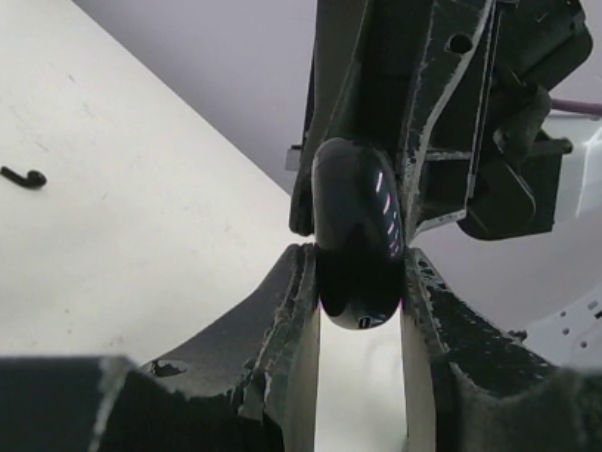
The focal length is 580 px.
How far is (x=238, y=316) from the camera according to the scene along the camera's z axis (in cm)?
9.9

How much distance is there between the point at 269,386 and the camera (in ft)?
0.22

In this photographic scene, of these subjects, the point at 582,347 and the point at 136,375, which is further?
the point at 582,347

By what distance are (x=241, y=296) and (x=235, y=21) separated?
0.42 m

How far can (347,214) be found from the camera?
0.13m

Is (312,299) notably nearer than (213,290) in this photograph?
Yes

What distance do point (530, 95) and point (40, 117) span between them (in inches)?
17.42

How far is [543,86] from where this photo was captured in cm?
30.1

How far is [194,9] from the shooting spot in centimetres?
79.5

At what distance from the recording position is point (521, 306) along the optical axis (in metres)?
0.78

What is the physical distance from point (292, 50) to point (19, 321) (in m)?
0.52

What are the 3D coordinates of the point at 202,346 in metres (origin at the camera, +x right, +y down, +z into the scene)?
(-0.014, 0.017, 0.086)

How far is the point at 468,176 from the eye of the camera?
0.702 feet

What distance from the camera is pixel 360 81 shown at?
22.0 centimetres

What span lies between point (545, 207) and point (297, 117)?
0.51 m

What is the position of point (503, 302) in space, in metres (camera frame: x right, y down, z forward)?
(0.281, 0.106, 0.785)

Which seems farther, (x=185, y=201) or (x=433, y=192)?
(x=185, y=201)

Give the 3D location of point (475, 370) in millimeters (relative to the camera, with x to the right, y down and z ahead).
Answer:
(22, 18, 71)

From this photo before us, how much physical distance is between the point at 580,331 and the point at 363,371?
0.22m

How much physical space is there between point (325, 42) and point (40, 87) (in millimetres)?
477

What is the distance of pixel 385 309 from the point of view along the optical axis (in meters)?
0.13

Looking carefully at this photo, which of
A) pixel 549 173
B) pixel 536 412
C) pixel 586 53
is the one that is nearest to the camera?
pixel 536 412

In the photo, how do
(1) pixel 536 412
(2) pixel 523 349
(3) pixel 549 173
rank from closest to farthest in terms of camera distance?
(1) pixel 536 412 → (2) pixel 523 349 → (3) pixel 549 173
